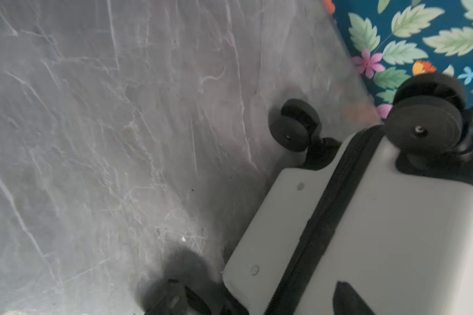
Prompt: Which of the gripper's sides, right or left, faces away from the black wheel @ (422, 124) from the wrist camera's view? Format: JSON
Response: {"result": "left"}

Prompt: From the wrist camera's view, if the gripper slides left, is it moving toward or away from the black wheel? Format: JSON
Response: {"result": "away from"}

